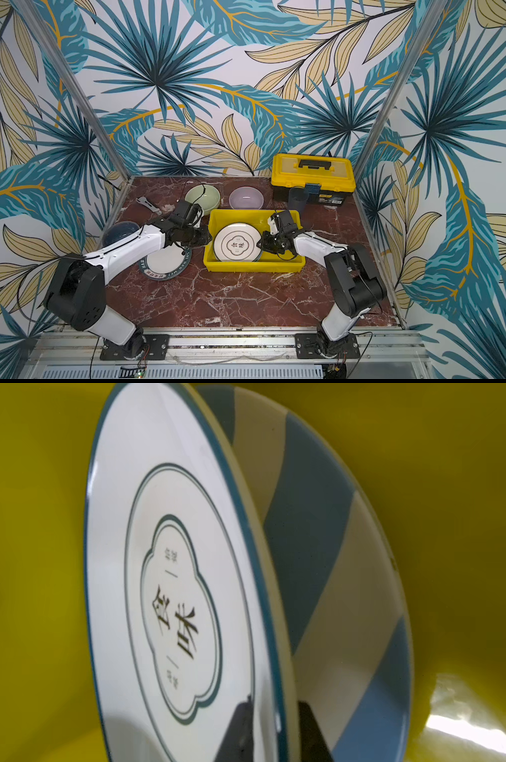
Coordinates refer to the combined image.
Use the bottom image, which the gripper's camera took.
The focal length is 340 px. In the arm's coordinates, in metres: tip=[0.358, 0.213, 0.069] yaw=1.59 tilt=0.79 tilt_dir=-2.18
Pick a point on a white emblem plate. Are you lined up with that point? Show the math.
White emblem plate: pixel (172, 594)
Spot straight below the gripper: (313, 682)
Gap right in the picture: about -0.073 m
Gap up in the picture: about 0.018 m
Picture right, in the arm's axes = (cos(yaw), sin(yaw)) = (cos(1.59), sin(1.59)) = (-0.019, 1.000)
Picture up, in the arm's axes = (-sin(yaw), cos(yaw)) = (-1.000, -0.019)
Move = gap right * picture right + gap up * picture up = -0.073 * (-0.019, 1.000) + 0.018 * (-1.000, -0.019) = (-0.017, -0.073) m
Goal = tip + move = (0.358, 0.213) + (-0.017, -0.073) = (0.341, 0.140) m
Length of the move = sqrt((-0.017)^2 + (-0.073)^2) = 0.075 m
Lined up (within 0.02 m)? 0.075 >= 0.02, so no
